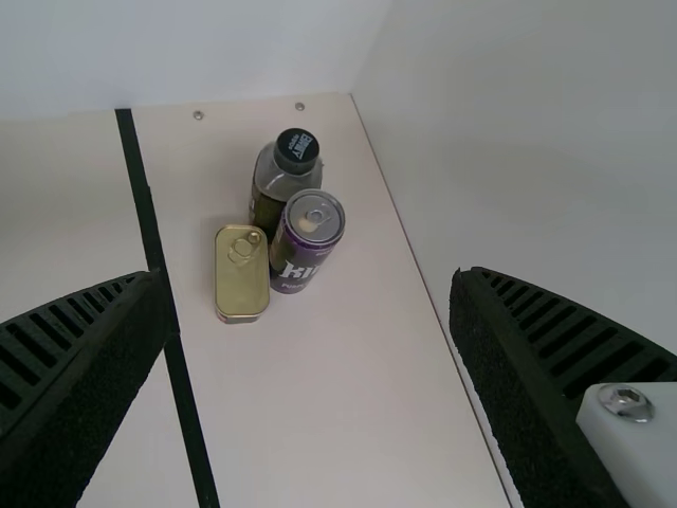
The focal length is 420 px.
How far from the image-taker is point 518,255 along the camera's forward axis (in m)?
0.397

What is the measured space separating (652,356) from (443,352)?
46.3 centimetres

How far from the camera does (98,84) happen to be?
471 millimetres

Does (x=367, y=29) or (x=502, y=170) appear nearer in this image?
(x=502, y=170)

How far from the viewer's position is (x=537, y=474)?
6.8cm

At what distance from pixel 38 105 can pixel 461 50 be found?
469 millimetres

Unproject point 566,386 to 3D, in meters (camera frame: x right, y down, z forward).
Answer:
(0.039, 0.023, 0.070)

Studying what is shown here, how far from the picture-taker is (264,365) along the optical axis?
45.3 cm

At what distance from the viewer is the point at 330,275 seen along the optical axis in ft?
1.681

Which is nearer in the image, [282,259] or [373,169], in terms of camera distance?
[282,259]

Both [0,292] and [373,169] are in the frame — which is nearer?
[0,292]

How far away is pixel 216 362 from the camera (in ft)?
1.443

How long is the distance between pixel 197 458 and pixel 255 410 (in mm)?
70

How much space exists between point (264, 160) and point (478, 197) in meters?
0.221

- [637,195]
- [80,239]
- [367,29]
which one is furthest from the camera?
[367,29]

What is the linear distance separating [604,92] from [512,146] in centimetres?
9.2

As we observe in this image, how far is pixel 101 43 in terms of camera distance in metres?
0.426

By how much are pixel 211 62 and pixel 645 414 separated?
0.542 m

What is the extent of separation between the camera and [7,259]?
0.420 m

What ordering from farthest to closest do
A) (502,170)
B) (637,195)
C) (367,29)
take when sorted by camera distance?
1. (367,29)
2. (502,170)
3. (637,195)

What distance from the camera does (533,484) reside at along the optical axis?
6.9 centimetres

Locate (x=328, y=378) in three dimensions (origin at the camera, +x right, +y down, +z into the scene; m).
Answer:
(-0.012, 0.140, 0.466)

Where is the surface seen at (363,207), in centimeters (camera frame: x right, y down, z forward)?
(3.2, -6.1, 56.2)
